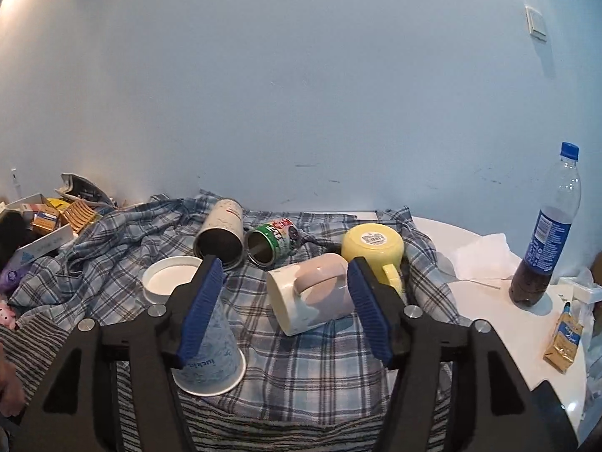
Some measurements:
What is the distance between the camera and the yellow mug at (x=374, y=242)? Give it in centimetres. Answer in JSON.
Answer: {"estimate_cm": 30.6}
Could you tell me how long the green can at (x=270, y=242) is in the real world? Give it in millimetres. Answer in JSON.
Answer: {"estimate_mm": 96}
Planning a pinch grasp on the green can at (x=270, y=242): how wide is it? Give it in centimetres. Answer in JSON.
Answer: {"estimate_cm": 6.1}
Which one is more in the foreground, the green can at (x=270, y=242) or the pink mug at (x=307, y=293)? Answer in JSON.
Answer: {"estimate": "pink mug"}
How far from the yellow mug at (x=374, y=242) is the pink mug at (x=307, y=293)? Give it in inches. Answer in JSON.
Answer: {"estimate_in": 4.4}
